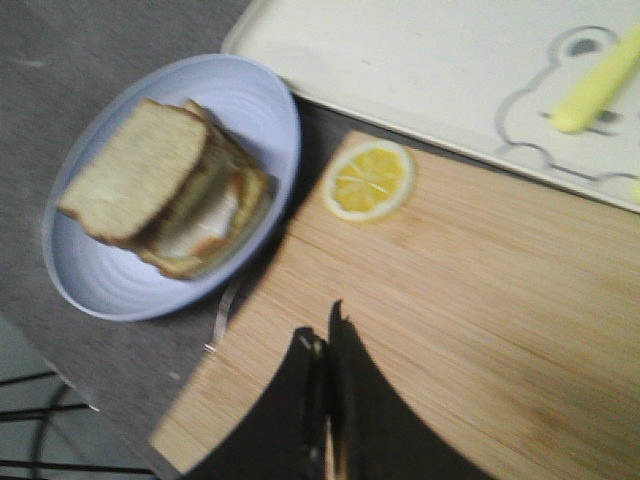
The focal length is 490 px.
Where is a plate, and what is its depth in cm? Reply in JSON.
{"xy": [105, 280], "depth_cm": 38.5}
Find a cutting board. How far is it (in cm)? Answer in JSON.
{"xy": [490, 295], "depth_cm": 26.1}
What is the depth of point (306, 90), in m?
0.383
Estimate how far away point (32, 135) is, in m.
0.516
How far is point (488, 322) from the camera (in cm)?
25.6
